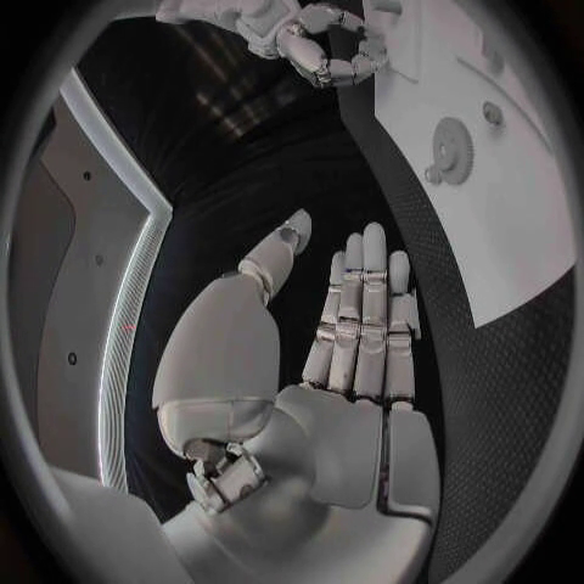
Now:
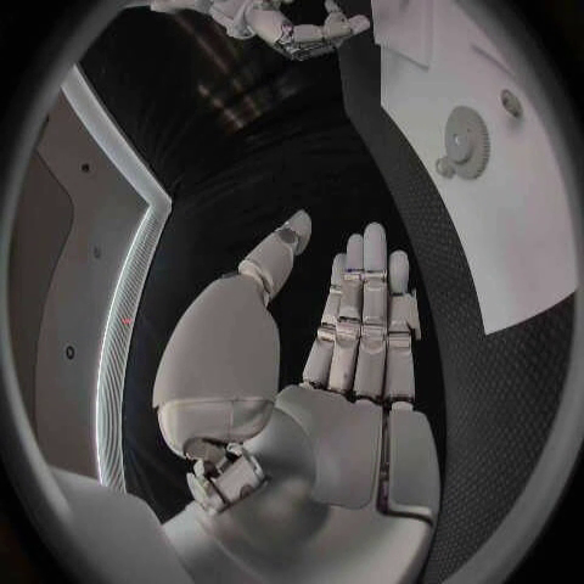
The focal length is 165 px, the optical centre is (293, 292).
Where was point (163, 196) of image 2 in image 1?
[164, 204]
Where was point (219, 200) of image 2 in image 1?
[220, 207]
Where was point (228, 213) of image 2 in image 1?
[228, 220]
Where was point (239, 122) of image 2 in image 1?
[238, 130]
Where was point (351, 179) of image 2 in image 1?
[348, 184]
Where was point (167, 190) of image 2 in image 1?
[167, 198]
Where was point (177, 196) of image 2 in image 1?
[177, 204]
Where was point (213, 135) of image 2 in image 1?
[213, 143]
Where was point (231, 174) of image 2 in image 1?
[231, 182]
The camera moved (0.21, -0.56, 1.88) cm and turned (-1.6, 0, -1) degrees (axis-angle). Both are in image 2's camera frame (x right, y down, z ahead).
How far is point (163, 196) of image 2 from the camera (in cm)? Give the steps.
In image 1: (164, 204)
Lens distortion: too large to triangulate
Depth ≈ 142.8 cm
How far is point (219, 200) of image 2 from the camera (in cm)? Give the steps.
In image 1: (220, 207)
Lens distortion: too large to triangulate
Depth ≈ 115.2 cm
